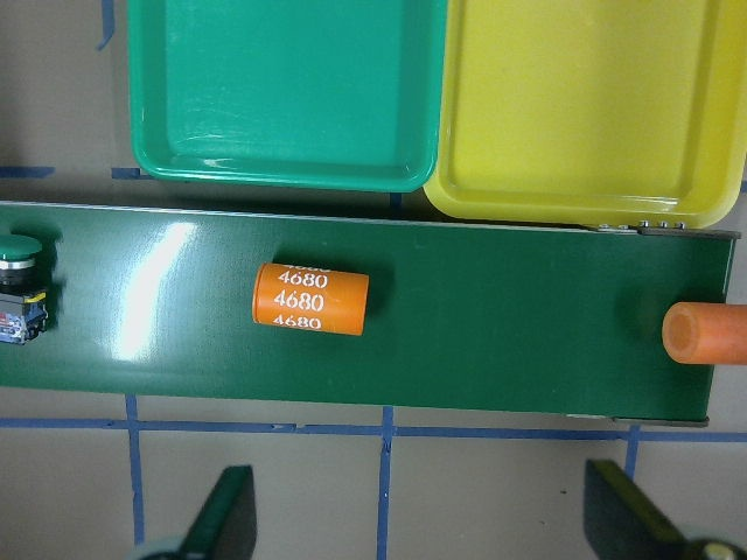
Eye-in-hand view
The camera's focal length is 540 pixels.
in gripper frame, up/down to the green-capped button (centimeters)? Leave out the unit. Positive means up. 5.4
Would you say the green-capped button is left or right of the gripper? left
